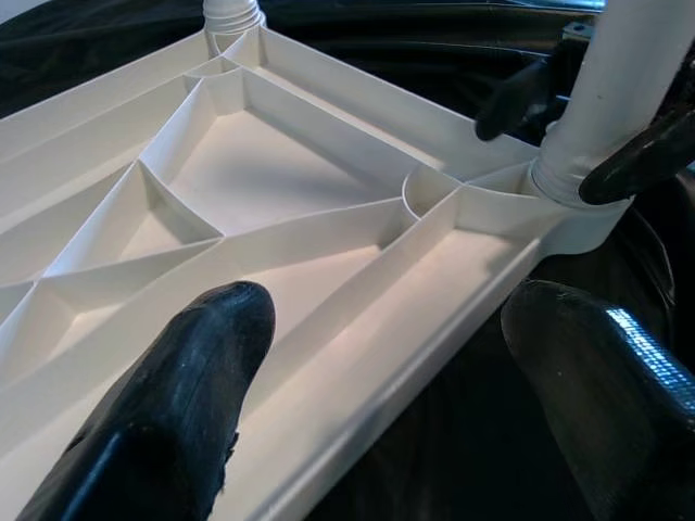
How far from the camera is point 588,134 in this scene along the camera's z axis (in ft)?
0.700

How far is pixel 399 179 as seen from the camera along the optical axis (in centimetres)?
27.0

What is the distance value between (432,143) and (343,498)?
0.732ft

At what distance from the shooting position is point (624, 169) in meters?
0.198

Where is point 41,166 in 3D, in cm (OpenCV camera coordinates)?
(-20.8, -6.4, 28.8)

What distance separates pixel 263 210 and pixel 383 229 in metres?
0.082

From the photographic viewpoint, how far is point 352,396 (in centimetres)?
18.6

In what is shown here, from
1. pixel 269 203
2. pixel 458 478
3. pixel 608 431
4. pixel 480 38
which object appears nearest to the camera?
pixel 608 431

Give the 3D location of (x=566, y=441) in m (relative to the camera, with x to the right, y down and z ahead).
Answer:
(0.037, 0.031, 0.076)

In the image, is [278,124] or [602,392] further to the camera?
[278,124]

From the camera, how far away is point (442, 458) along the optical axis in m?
0.187

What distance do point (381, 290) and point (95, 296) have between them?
0.478 ft

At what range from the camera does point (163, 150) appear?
0.955 feet

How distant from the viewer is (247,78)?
0.339 meters

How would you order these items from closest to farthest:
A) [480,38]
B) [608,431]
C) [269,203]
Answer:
[608,431], [269,203], [480,38]

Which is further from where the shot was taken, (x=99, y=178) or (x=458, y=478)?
(x=99, y=178)

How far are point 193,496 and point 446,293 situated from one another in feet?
0.551

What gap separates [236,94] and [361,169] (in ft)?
0.446

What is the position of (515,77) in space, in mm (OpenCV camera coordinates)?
(94, -108, 254)

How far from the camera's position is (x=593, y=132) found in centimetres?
21.2

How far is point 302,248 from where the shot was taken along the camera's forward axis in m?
0.239

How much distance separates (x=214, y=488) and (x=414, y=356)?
134 millimetres

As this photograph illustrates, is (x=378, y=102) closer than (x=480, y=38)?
Yes
